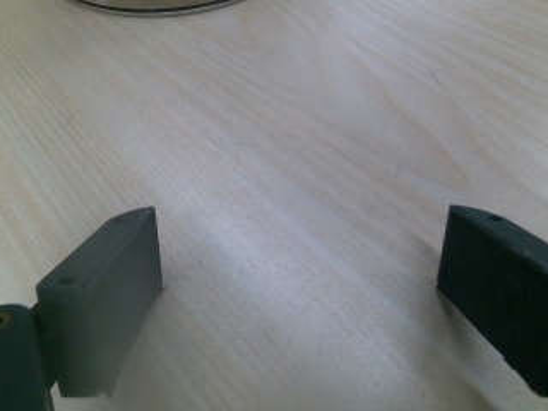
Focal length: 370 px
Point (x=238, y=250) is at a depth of 109 millimetres.
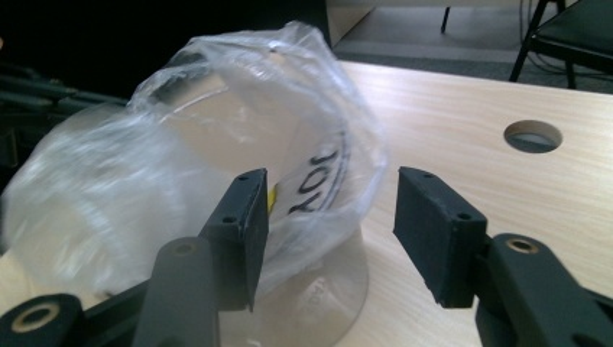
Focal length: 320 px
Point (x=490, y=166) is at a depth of 312 millimetres.
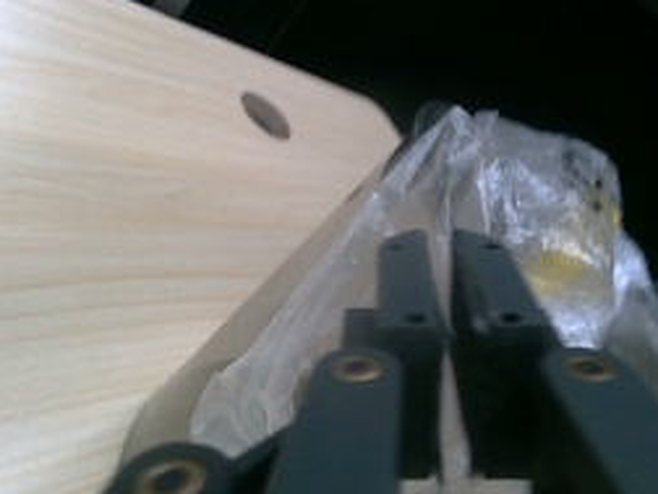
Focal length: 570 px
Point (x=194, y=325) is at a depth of 274 millimetres.
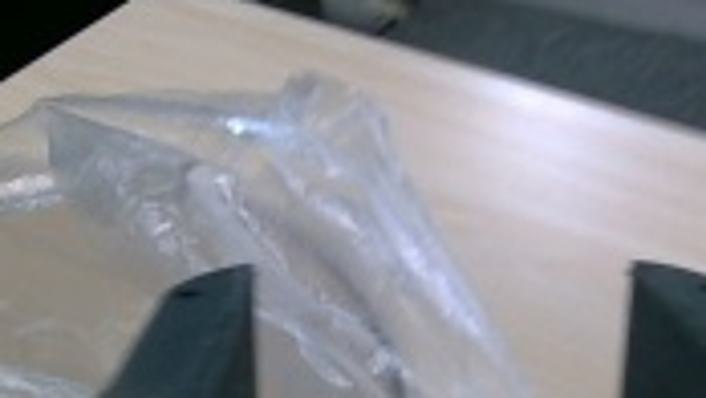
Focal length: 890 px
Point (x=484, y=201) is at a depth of 420 millimetres.
